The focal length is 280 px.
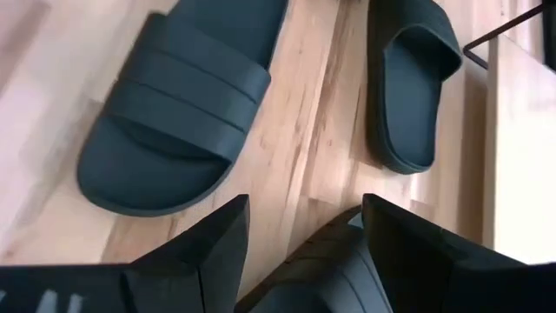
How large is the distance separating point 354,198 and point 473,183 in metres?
0.186

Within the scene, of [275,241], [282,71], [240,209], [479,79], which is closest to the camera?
[240,209]

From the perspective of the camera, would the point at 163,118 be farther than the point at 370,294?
No

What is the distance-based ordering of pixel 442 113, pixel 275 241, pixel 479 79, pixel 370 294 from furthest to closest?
pixel 479 79 > pixel 442 113 > pixel 275 241 > pixel 370 294

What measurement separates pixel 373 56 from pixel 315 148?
0.408ft

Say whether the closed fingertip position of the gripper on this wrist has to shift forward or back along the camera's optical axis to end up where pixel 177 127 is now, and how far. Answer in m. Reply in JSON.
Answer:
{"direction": "forward", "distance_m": 0.061}

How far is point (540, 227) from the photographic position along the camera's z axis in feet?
1.031

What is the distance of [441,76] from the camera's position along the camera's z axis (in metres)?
0.313

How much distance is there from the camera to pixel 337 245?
0.213 metres

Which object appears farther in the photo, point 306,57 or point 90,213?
point 306,57

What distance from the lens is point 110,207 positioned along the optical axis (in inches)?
6.91

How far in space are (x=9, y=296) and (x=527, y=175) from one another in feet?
1.408

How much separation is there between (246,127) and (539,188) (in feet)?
1.174

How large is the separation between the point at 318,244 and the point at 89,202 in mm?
166

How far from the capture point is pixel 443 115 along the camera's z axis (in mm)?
351

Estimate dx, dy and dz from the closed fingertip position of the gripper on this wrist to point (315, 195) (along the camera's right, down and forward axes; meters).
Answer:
(0.019, 0.016, 0.148)

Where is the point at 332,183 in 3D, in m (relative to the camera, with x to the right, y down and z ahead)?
(0.046, 0.025, 0.266)

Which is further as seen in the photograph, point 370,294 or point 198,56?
point 370,294

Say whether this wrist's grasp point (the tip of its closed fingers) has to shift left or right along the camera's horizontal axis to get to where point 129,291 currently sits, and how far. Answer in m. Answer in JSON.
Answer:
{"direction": "left", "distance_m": 0.030}

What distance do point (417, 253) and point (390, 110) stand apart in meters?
0.227

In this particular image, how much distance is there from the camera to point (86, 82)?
197mm

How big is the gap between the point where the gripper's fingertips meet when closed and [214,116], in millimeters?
97

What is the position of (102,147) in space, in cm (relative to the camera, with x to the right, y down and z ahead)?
(-11.5, -0.6, 17.8)

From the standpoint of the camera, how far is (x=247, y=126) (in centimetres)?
19.6

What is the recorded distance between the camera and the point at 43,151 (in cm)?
18.0

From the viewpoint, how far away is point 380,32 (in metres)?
0.295

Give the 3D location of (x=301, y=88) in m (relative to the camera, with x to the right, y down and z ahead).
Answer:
(0.018, -0.066, 0.271)
